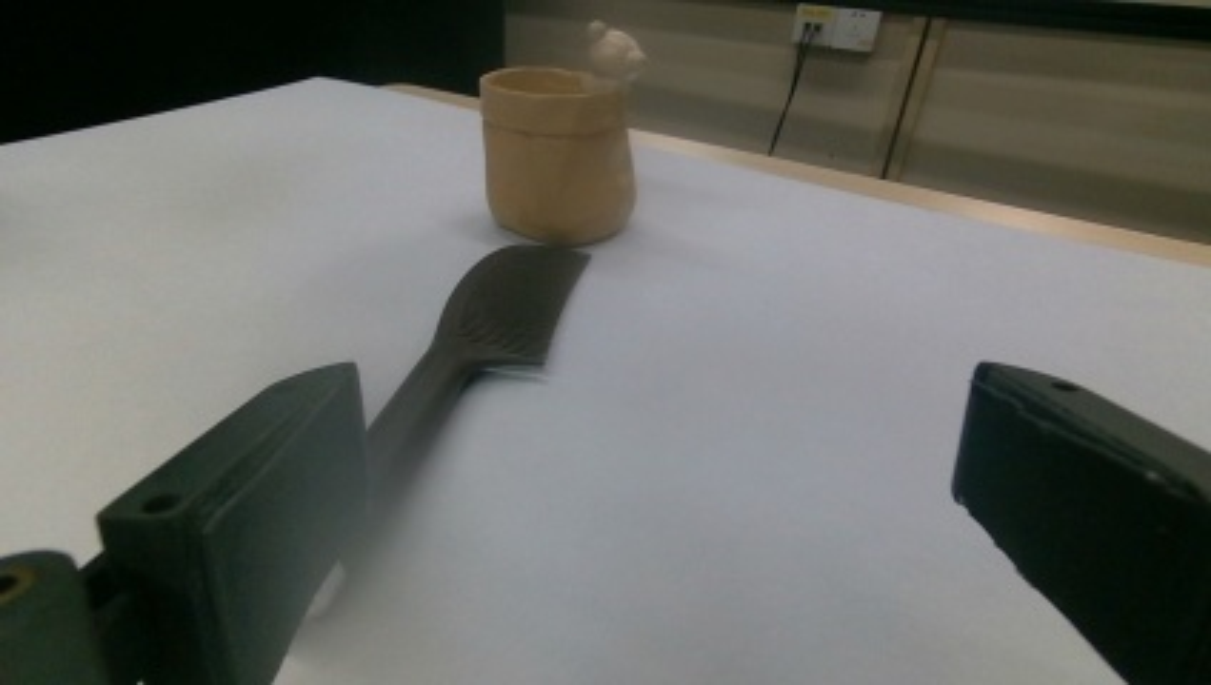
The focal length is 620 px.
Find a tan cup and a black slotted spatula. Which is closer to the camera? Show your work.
Tan cup: at (555, 158), depth ≈ 30.6 cm
Black slotted spatula: at (475, 343), depth ≈ 24.5 cm
Comparison: 24.5 < 30.6
Closer to the camera: black slotted spatula
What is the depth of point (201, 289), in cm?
29.1
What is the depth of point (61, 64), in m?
1.042
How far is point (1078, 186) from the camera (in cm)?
121.3
